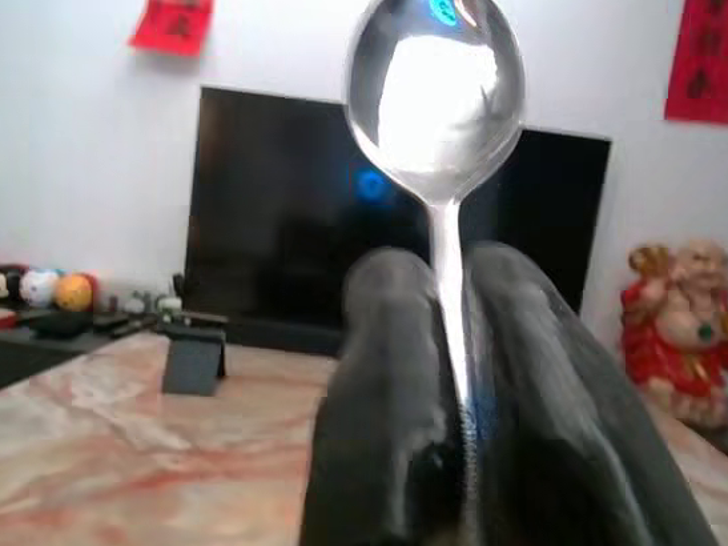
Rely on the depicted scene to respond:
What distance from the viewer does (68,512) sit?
403 mm

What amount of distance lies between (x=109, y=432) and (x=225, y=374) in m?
0.232

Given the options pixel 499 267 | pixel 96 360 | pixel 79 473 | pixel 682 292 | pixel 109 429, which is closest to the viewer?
pixel 499 267

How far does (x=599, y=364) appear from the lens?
6.8 centimetres

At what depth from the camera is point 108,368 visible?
28.95 inches

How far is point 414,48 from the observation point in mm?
118

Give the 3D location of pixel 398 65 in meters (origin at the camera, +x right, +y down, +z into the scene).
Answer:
(0.007, -0.045, 0.119)

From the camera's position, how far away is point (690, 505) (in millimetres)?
64

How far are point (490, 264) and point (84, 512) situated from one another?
0.435 meters

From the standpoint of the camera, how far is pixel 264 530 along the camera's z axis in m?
0.409

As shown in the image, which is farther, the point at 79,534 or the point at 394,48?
the point at 79,534

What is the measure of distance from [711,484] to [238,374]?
596mm

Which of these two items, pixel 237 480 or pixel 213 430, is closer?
pixel 237 480

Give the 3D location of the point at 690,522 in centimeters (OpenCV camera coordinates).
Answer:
(3.8, 2.9, 6.2)

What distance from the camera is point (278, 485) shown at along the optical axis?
1.568ft

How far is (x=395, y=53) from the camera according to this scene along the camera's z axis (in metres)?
0.119

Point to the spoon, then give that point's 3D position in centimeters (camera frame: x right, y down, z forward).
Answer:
[437, 89], at (1.6, -4.0, 11.8)

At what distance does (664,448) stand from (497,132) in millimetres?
72
